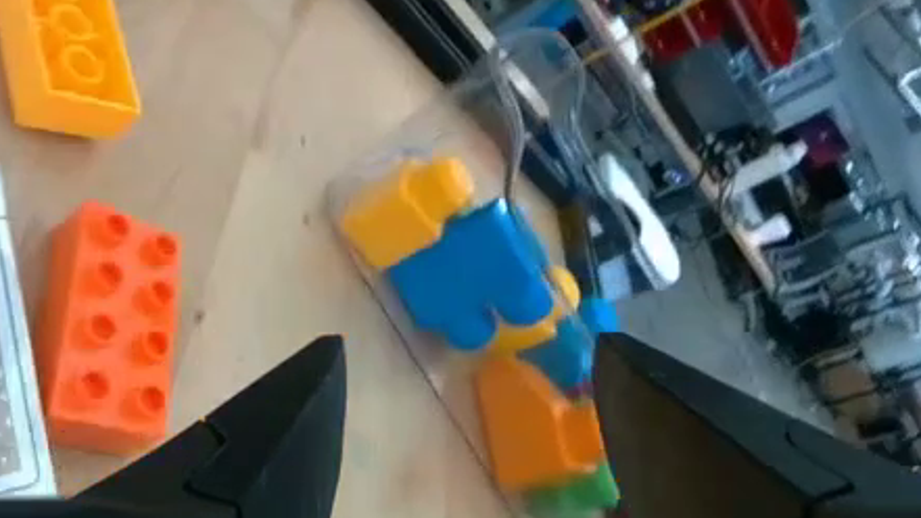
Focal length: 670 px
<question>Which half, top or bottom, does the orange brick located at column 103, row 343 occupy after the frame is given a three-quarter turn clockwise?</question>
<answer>bottom</answer>
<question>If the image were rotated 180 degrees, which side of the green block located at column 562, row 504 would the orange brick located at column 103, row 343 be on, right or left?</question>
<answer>right</answer>
